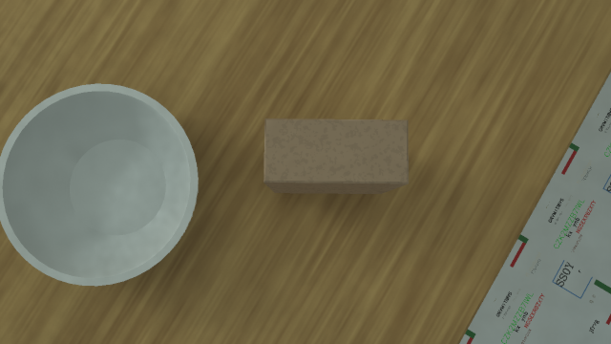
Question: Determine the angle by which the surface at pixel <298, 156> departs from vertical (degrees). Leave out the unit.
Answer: 90

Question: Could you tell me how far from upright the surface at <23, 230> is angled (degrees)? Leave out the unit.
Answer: 18

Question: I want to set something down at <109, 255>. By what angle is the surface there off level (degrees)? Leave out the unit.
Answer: 48

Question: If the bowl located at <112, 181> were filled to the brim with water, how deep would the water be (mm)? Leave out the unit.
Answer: 31

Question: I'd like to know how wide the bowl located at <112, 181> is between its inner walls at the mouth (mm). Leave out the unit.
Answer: 98

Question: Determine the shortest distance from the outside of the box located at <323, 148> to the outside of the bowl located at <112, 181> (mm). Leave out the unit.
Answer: 38

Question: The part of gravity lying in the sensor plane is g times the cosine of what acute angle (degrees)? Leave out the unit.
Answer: 84

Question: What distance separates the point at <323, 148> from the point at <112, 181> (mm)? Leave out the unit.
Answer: 144

